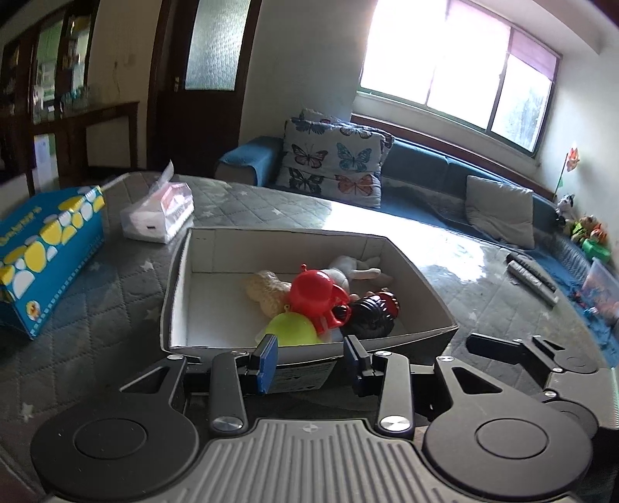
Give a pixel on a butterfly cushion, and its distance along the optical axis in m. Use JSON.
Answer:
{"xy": [333, 163], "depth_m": 1.576}

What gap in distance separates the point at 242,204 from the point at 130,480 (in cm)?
57.1

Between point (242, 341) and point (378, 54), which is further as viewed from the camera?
point (378, 54)

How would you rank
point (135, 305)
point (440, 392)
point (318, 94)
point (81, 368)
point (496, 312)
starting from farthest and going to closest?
point (318, 94)
point (496, 312)
point (135, 305)
point (81, 368)
point (440, 392)

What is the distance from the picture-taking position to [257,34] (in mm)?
1464

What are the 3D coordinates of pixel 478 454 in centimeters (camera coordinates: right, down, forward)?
(3.6, 3.9, 4.5)

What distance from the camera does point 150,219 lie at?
0.38 m

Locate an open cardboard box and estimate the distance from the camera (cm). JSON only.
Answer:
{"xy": [271, 237], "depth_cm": 36.2}

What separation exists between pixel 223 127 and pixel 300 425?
2.38 meters

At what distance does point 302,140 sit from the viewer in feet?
5.13

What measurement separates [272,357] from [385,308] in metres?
0.21

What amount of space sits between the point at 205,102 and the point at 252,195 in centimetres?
191.6

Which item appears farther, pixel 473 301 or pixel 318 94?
pixel 318 94

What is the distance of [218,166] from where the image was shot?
48.71 inches

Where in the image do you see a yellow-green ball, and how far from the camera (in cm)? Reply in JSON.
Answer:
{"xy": [292, 329], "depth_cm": 25.8}

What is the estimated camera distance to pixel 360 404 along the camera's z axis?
25.8 centimetres

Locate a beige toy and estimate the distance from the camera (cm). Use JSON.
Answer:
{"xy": [267, 290], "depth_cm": 30.9}

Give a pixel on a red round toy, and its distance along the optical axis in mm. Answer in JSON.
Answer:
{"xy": [315, 290], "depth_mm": 281}

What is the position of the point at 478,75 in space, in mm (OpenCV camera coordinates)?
(1618, -1920, 1959)

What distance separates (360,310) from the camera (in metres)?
0.29

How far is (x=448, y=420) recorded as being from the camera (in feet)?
0.19

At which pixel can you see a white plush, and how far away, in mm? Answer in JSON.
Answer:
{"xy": [354, 269], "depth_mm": 371}

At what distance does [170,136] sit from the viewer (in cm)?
207.3
